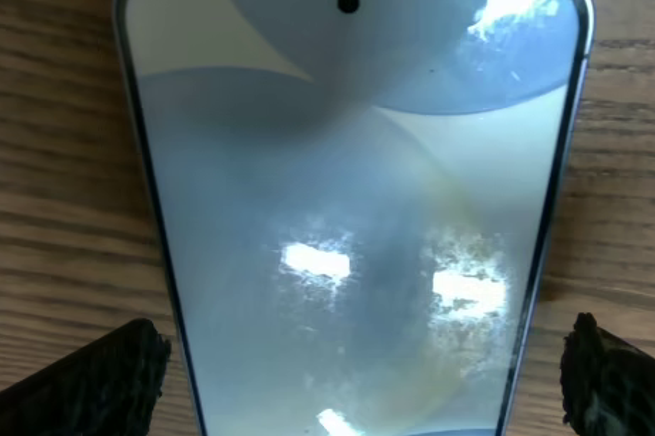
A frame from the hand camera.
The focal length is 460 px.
**How much should the end effector move right or left, up or down, and forward or back to get to the phone at pixel x=355, y=94?**
0.1cm left; 5.2cm up; 0.4cm forward

